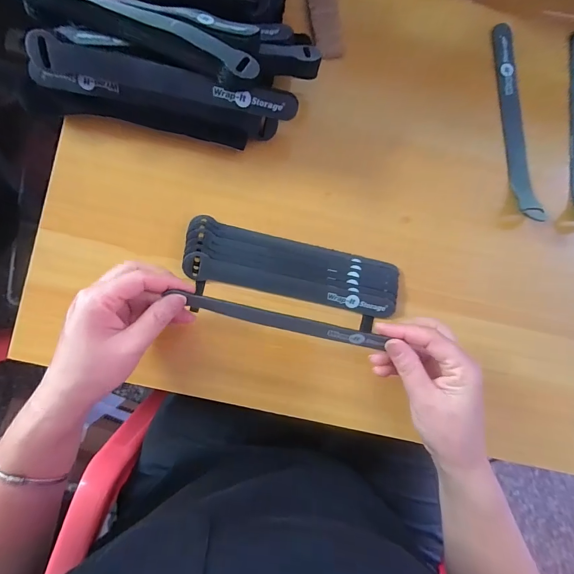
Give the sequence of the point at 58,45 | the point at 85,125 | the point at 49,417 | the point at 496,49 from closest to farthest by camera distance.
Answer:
the point at 49,417 → the point at 58,45 → the point at 85,125 → the point at 496,49

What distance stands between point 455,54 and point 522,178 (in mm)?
147

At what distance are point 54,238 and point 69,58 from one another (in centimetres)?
15.3

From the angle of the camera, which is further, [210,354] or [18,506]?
[210,354]

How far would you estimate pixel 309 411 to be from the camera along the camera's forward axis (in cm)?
32.7

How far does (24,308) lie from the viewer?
12.17 inches

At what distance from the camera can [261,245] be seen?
322 mm

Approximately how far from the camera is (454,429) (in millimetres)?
252

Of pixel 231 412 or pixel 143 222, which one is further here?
pixel 231 412

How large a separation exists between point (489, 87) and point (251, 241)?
0.959 feet

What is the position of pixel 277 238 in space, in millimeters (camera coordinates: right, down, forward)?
(-9, -46, 324)

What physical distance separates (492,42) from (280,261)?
321mm

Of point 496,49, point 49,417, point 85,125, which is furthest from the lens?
point 496,49

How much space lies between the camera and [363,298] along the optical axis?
1.047 ft

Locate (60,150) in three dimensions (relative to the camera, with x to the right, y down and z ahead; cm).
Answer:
(-21.3, -12.9, 31.3)

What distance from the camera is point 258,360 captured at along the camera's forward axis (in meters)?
0.33

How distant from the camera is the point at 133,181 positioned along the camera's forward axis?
333mm

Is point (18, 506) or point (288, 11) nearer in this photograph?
point (18, 506)

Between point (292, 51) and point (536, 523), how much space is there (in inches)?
49.90

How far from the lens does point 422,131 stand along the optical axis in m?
0.34

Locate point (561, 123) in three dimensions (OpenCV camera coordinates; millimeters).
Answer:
(293, -174, 361)

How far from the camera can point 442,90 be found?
13.69 inches

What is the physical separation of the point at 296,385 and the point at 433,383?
0.12m
